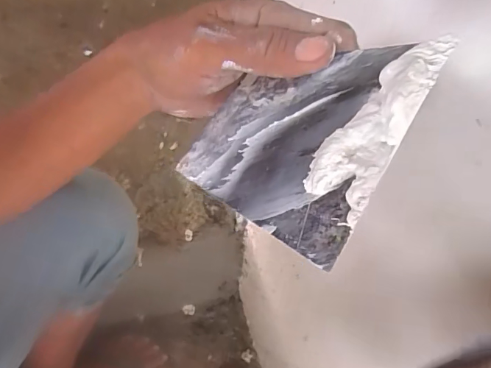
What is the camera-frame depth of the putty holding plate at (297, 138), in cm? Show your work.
Edge pixels: (448, 38), (320, 268)
True span across the view ≈ 11.2 cm
Apparent span = √((448 - 320)² + (268 - 38)²) = 263 px
Focal length ≈ 420 px
Depth = focal length × true span / apparent span = 420 × 11.2 / 263 = 17.9 cm
